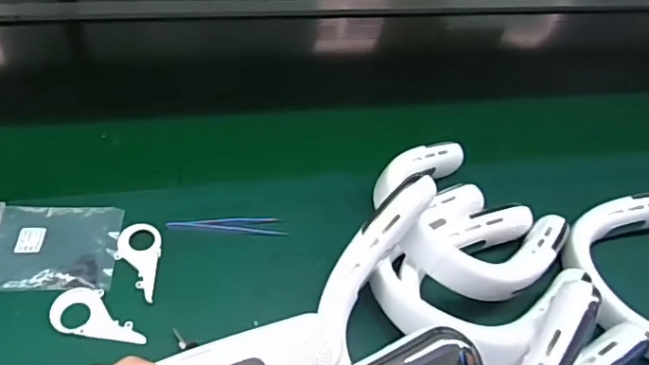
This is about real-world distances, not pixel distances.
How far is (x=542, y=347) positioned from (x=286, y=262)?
25.0 cm

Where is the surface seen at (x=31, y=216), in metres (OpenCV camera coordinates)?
(-0.328, 0.037, 0.571)

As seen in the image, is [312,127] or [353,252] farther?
[312,127]

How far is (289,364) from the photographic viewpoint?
1.415 feet

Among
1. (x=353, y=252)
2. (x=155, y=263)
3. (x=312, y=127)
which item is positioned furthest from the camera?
(x=312, y=127)

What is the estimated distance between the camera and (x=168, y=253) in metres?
0.57

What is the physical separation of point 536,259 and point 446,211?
0.337 feet

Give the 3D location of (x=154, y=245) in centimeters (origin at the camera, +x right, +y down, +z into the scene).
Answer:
(-18.7, 6.7, 57.4)

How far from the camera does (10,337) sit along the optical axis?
1.591ft

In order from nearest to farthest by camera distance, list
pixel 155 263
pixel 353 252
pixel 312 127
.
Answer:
pixel 353 252, pixel 155 263, pixel 312 127

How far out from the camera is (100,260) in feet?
1.81

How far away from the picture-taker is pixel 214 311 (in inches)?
21.35

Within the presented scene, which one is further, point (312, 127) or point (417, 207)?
point (312, 127)

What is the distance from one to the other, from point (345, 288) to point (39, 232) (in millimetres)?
333

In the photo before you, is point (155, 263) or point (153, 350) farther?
point (155, 263)

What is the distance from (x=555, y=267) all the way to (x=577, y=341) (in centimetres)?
19.7

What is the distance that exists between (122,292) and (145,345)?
60mm

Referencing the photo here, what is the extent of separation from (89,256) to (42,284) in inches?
2.01

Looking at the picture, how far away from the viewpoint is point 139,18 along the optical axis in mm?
1307

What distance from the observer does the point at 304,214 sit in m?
0.63

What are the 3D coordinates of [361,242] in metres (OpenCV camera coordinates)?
(0.031, 0.053, 0.502)

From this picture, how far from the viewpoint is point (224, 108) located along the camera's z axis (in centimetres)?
167.1

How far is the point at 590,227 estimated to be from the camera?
0.66 m
